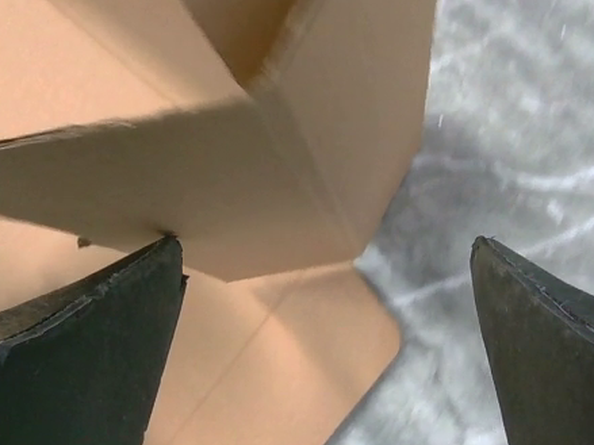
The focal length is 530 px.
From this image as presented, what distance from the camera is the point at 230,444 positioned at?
26.5 centimetres

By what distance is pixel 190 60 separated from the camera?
0.937 ft

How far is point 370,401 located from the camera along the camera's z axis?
247 millimetres

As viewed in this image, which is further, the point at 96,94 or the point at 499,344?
the point at 96,94

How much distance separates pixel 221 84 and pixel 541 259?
18.0 centimetres

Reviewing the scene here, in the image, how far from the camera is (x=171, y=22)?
11.44 inches

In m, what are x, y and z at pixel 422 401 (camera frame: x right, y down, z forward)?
(0.057, 0.080, 0.240)

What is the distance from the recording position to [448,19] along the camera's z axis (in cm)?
24.6

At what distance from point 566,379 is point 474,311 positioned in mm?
156

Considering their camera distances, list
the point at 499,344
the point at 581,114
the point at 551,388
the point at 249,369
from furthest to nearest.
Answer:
the point at 249,369
the point at 581,114
the point at 499,344
the point at 551,388

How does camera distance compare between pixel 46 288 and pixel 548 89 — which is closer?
pixel 548 89

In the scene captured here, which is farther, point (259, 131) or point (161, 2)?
point (161, 2)

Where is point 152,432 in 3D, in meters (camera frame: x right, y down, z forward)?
(-0.071, 0.103, 0.278)

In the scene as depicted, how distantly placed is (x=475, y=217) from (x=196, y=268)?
0.124 m

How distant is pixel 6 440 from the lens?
0.260ft

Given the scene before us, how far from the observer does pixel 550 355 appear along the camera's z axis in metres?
0.092

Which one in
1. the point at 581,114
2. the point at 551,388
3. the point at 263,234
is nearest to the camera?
the point at 551,388

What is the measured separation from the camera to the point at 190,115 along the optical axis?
0.088 meters

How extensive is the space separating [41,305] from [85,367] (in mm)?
14

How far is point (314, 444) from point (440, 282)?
9.5 centimetres

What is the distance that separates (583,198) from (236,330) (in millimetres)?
174

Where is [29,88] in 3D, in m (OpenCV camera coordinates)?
(-0.154, -0.078, 0.315)

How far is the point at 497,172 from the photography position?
0.774ft
